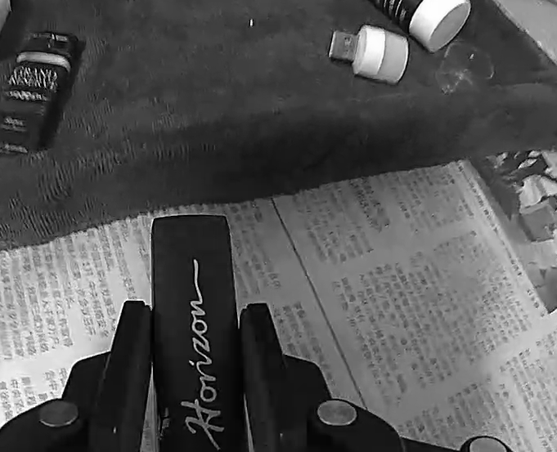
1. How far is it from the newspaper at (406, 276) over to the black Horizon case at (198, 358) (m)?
0.101
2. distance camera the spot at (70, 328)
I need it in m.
0.147
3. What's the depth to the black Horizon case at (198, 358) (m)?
0.112
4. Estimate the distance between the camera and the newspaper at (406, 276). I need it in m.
0.187
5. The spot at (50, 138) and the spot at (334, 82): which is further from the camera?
spot at (334, 82)
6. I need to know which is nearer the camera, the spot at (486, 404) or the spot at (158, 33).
spot at (486, 404)
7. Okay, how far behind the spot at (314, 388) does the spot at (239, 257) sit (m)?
0.083
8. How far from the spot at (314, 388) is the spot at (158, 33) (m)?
0.180
